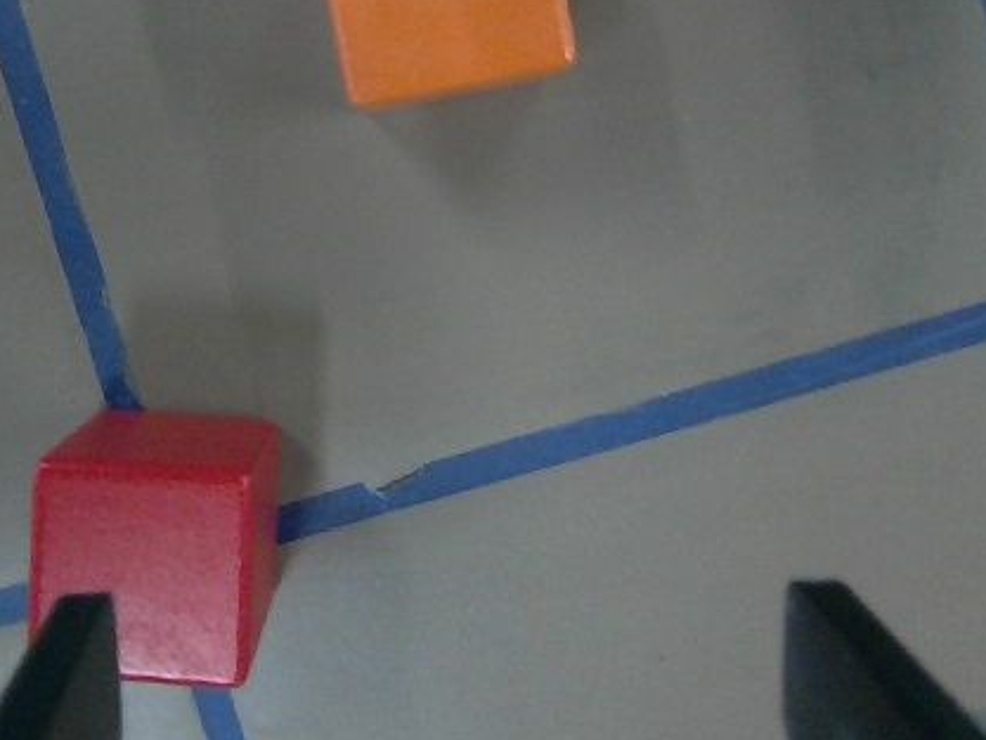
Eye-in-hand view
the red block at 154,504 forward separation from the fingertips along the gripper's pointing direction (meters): 0.08
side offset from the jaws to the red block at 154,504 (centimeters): left by 6
